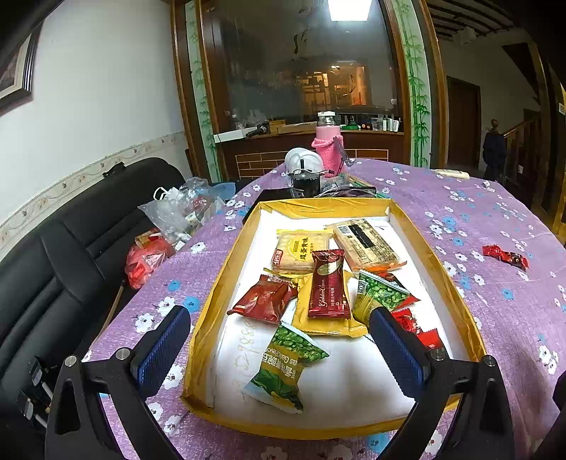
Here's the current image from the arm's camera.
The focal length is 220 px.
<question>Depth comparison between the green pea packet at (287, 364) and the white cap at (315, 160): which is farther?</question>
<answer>the white cap</answer>
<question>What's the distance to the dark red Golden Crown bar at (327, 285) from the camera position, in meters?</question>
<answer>about 0.184 meters</answer>
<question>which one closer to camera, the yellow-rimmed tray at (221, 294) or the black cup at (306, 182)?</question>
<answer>the yellow-rimmed tray</answer>
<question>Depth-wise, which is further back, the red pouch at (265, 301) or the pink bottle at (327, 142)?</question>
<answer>the pink bottle</answer>
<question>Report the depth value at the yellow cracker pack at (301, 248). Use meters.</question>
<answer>about 0.273 meters</answer>
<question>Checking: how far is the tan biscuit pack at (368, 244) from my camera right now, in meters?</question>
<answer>about 0.261 meters</answer>
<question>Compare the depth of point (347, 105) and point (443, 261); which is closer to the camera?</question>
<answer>point (443, 261)</answer>
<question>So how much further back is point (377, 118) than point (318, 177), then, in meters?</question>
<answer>about 0.602 meters</answer>
